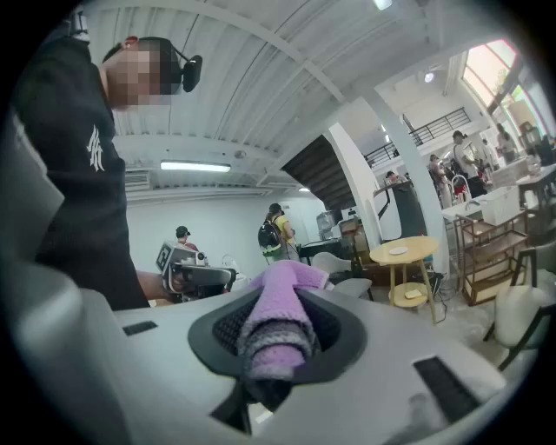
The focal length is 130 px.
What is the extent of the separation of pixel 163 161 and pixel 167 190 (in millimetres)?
1070

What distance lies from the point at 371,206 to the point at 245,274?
10.316 feet

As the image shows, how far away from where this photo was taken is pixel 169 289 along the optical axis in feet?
0.594

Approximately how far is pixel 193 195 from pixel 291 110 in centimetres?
259.4

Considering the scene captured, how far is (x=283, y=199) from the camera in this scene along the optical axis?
4.713 meters

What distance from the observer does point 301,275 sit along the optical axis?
0.414 feet

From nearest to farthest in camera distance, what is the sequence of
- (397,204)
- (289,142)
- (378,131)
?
(397,204) < (289,142) < (378,131)

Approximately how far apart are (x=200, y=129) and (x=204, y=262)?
211.6 centimetres

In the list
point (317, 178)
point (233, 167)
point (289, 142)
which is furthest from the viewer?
point (317, 178)

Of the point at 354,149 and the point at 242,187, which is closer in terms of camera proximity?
the point at 354,149

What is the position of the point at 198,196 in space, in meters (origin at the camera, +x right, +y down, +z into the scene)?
(-1.929, -0.556, 2.845)

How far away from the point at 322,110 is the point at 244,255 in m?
3.473

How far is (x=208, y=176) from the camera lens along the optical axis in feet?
9.134

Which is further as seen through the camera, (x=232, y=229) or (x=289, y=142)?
(x=232, y=229)

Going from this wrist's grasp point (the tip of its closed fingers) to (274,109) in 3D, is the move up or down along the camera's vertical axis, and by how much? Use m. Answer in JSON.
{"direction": "up", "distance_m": 1.666}

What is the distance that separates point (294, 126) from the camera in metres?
2.013

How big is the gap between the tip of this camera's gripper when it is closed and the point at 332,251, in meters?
1.551

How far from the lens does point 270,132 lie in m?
2.045

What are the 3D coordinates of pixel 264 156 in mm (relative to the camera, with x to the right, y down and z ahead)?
(-274, -1238, 2379)

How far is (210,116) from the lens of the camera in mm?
1372

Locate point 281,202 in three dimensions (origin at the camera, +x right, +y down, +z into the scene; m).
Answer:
(0.083, -0.602, 4.593)

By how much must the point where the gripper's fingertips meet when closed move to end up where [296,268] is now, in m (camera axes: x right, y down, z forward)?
(0.026, -0.003, 0.024)

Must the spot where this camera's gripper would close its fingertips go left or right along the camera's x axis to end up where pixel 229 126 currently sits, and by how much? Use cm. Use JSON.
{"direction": "left", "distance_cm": 72.8}

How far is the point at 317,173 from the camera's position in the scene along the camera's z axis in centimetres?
306.2

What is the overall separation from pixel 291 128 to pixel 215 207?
2.522 meters

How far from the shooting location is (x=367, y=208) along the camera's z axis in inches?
71.02

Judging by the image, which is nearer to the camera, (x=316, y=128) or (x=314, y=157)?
(x=316, y=128)
